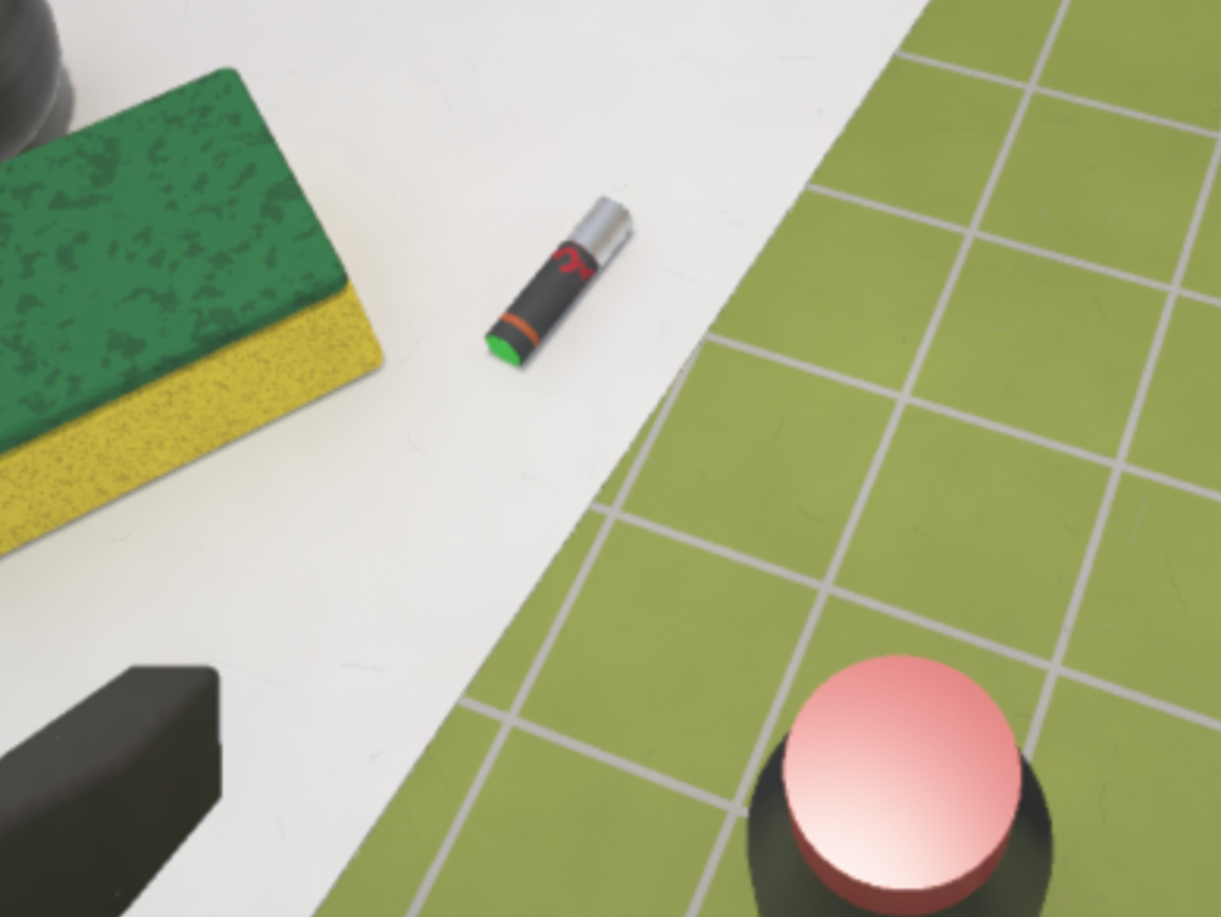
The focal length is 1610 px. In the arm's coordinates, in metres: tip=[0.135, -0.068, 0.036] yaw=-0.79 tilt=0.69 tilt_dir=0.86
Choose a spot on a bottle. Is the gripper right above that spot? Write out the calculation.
Bottle: pixel (900, 852)
Spot straight below the gripper: (777, 906)
Offset right in the image ≈ 0.016 m
Offset up in the image ≈ -0.001 m
Image right, in the arm's axes = (cos(yaw), sin(yaw)) = (cos(-0.79), sin(-0.79)) = (0.704, -0.710)
Image up, in the arm's axes = (-sin(yaw), cos(yaw)) = (0.710, 0.704)
Move = offset right × image right + offset up × image up = 0.016 × (0.704, -0.710) + (-0.001) × (0.710, 0.704) = (0.011, -0.012) m
Target = tip + move = (0.135, -0.068) + (0.011, -0.012) = (0.146, -0.080) m
Distance to move = √(0.011² + (-0.012)²) = 0.016 m
Lined up (within 0.02 m)? 0.016 < 0.02, so yes
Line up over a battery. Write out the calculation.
Battery: pixel (558, 280)
Spot straight below the gripper: (777, 906)
Offset right in the image ≈ -0.050 m
Offset up in the image ≈ 0.147 m
Image right, in the arm's axes = (cos(yaw), sin(yaw)) = (cos(-0.79), sin(-0.79)) = (0.704, -0.710)
Image up, in the arm's axes = (-sin(yaw), cos(yaw)) = (0.710, 0.704)
Move = offset right × image right + offset up × image up = -0.050 × (0.704, -0.710) + 0.147 × (0.710, 0.704) = (0.069, 0.139) m
Target = tip + move = (0.135, -0.068) + (0.069, 0.139) = (0.204, 0.071) m
Distance to move = √(0.069² + 0.139²) = 0.155 m
Already lined up (within 0.02 m)? 0.155 ≥ 0.02, so no
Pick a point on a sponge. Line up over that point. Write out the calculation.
Sponge: pixel (57, 330)
Spot straight below the gripper: (777, 906)
Offset right in the image ≈ -0.146 m
Offset up in the image ≈ 0.120 m
Image right, in the arm's axes = (cos(yaw), sin(yaw)) = (cos(-0.79), sin(-0.79)) = (0.704, -0.710)
Image up, in the arm's axes = (-sin(yaw), cos(yaw)) = (0.710, 0.704)
Move = offset right × image right + offset up × image up = -0.146 × (0.704, -0.710) + 0.120 × (0.710, 0.704) = (-0.018, 0.188) m
Target = tip + move = (0.135, -0.068) + (-0.018, 0.188) = (0.117, 0.120) m
Distance to move = √((-0.018)² + 0.188²) = 0.189 m
Already lined up (within 0.02 m)? 0.189 ≥ 0.02, so no
